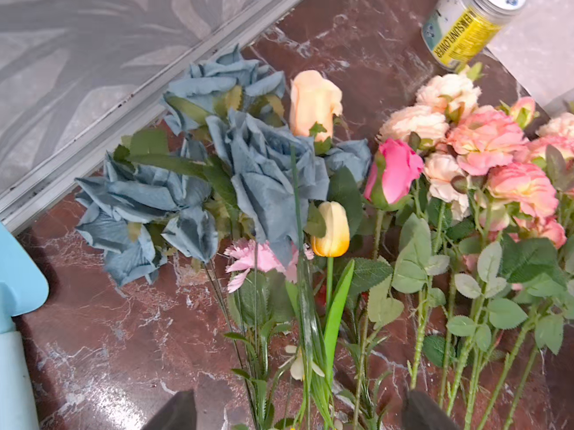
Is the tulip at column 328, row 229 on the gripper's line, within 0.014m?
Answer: No
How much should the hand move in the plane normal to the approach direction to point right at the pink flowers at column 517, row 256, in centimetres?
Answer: You'd move 22.7cm right and 6.4cm down.
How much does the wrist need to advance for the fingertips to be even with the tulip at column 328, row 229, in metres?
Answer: 0.158m in the pointing direction.
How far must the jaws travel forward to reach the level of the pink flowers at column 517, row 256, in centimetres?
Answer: 20.2cm along the approach axis.
